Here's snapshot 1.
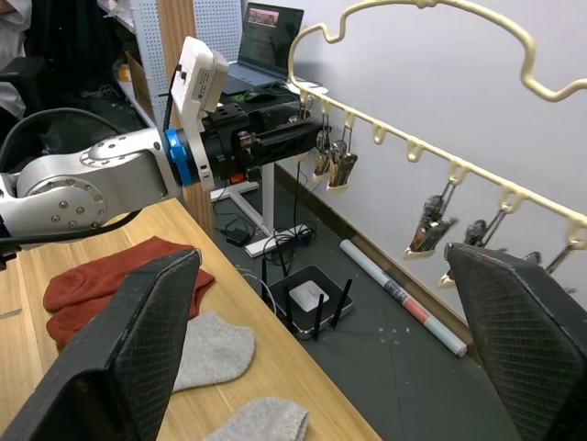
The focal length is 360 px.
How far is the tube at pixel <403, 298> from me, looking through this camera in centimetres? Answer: 125.3
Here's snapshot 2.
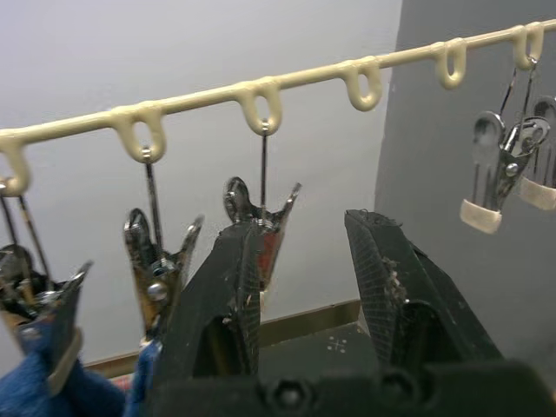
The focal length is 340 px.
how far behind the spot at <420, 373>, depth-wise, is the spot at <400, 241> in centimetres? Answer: 2.5
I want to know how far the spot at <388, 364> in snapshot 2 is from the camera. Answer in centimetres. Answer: 6.9
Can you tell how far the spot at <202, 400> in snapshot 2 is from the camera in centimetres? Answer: 5.2
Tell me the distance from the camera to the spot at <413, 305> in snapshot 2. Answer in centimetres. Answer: 6.5
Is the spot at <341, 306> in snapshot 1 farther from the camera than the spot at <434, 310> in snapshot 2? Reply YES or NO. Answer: YES.
